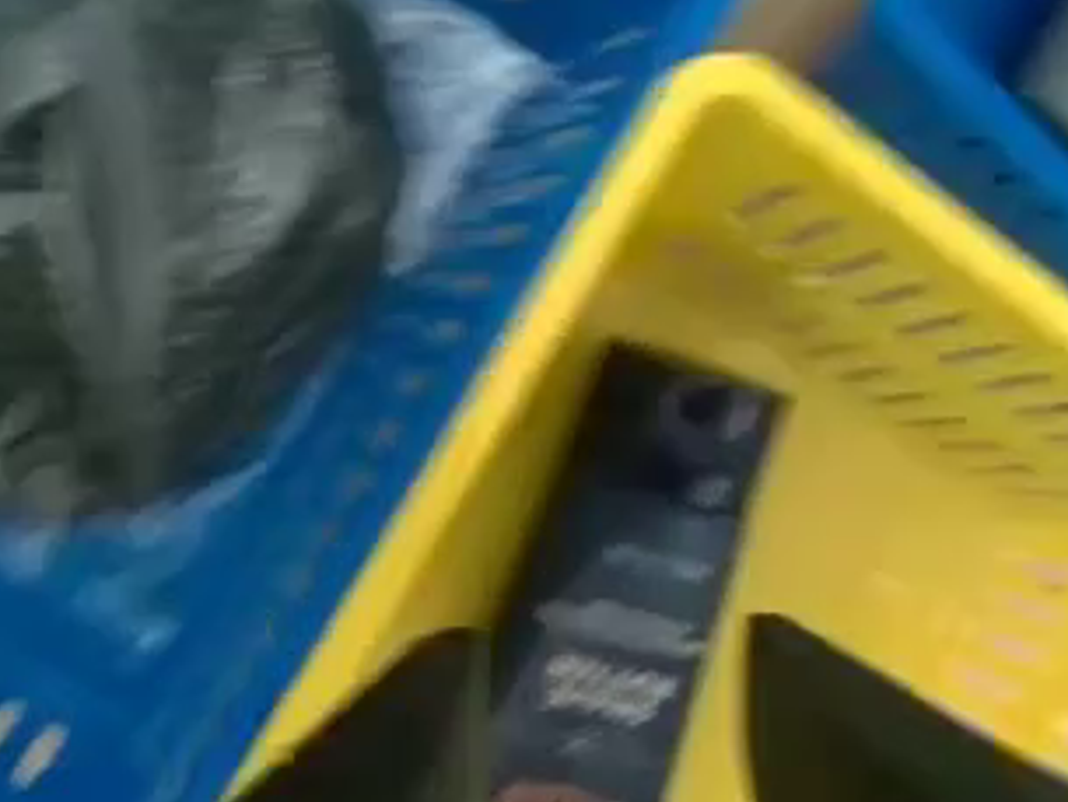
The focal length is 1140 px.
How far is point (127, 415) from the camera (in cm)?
16.9
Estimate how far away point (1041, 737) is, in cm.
16.5
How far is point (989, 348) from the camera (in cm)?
15.0
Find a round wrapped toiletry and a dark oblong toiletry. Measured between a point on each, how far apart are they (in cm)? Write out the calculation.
Round wrapped toiletry: at (71, 183), depth ≈ 16.3 cm
Dark oblong toiletry: at (618, 649), depth ≈ 16.5 cm
Gap in the image plane ≈ 10.4 cm
Depth gap = 16.5 - 16.3 = 0.2 cm
Distance = sqrt(gap in the image plane^2 + depth gap^2) = sqrt(10.4^2 + 0.2^2) = 10.4 cm
